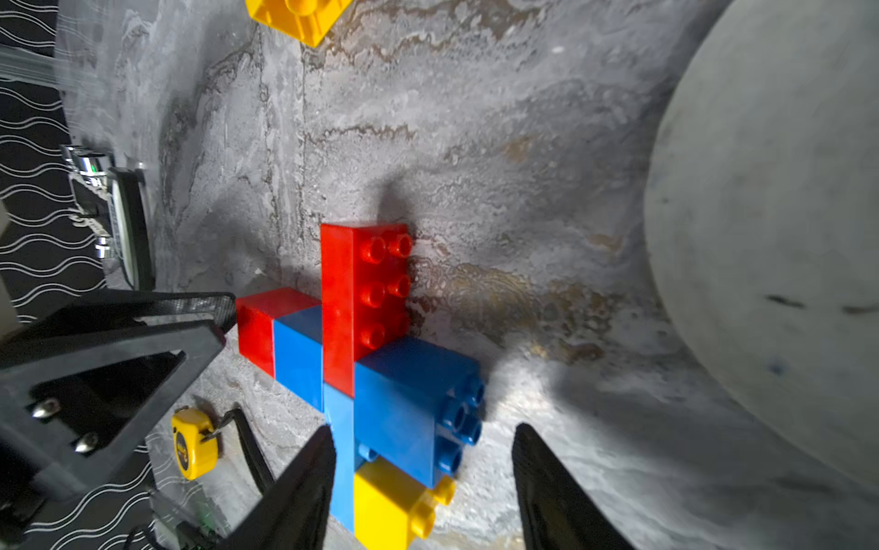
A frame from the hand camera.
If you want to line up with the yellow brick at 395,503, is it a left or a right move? That's left.
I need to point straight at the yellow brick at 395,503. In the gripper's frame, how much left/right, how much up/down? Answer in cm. Move 1.2 cm left and 3.9 cm down.
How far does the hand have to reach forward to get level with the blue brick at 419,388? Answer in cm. 1.4 cm in the pointing direction.
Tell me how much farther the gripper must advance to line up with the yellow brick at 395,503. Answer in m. I'd say 0.006 m.
